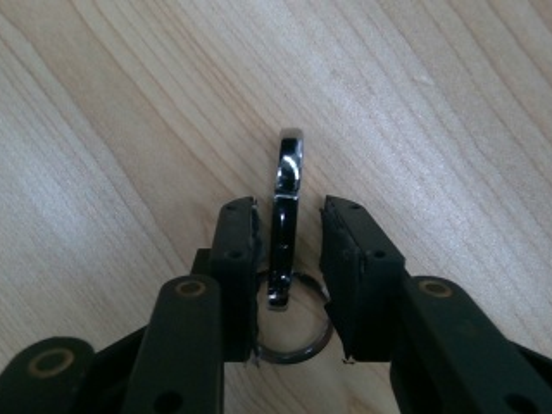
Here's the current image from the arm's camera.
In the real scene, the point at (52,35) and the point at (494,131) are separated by 13 cm, point to point.
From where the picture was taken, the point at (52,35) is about 11 cm away.
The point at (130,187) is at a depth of 11 cm.
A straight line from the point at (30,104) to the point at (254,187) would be 7 cm long.
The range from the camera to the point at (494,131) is 11 cm.
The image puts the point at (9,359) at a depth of 11 cm.
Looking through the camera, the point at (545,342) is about 11 cm away.
